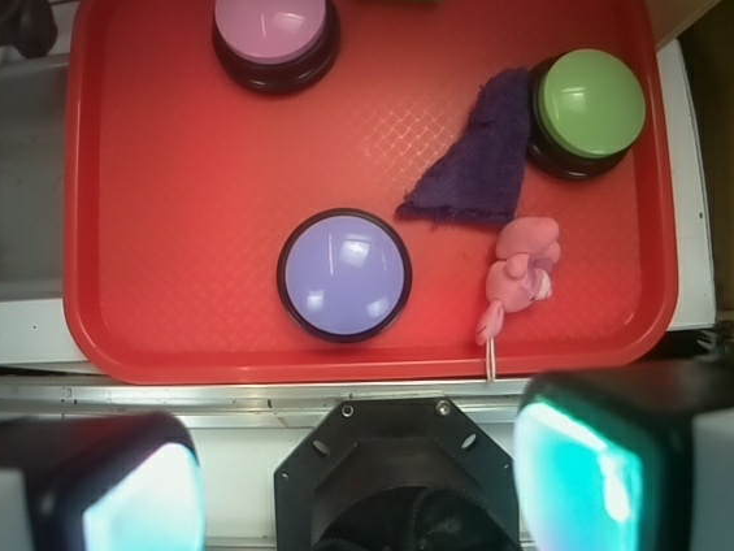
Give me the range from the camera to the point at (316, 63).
28.4 cm

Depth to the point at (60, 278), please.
28.4 cm

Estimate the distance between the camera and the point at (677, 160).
30.4 cm

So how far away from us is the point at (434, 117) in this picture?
29.8 cm

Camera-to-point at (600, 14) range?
30.8 cm

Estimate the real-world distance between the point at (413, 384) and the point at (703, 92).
30.6 cm

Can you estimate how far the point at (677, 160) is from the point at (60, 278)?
45.0 cm

